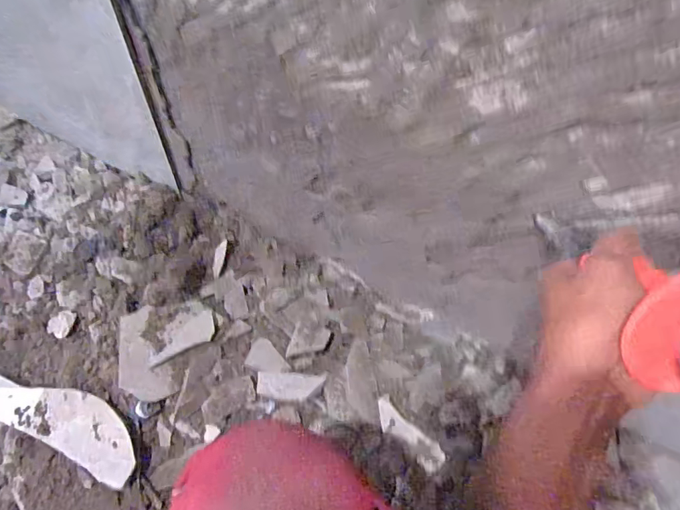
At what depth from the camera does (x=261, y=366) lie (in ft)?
2.057

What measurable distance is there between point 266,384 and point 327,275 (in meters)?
0.200

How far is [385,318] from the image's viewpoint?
28.94 inches

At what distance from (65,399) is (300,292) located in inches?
14.03

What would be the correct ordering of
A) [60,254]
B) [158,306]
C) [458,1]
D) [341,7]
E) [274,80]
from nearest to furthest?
[458,1] < [341,7] < [274,80] < [158,306] < [60,254]

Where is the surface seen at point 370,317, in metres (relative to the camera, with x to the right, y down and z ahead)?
(0.040, 0.094, 0.727)

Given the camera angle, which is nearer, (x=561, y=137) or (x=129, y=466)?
(x=561, y=137)

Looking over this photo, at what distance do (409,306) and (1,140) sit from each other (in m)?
0.786

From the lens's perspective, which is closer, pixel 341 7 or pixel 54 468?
pixel 341 7

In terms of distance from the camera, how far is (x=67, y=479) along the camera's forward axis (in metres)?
0.561

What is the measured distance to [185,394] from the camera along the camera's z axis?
588 mm

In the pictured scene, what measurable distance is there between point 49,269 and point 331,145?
512 millimetres

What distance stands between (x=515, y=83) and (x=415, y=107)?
8.1 cm

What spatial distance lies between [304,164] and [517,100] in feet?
0.812

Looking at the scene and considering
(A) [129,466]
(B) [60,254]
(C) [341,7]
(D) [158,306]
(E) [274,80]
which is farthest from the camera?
(B) [60,254]

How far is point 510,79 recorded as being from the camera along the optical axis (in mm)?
370

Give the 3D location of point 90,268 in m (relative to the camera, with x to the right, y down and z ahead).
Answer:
(-0.377, 0.020, 0.677)

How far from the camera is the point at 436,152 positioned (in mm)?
462

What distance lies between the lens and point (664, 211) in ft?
1.320

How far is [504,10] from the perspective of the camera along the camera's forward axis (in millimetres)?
333

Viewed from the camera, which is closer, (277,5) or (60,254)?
(277,5)

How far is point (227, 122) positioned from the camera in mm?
569

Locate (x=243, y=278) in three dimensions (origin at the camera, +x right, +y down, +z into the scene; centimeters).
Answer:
(-14.8, 3.7, 71.7)
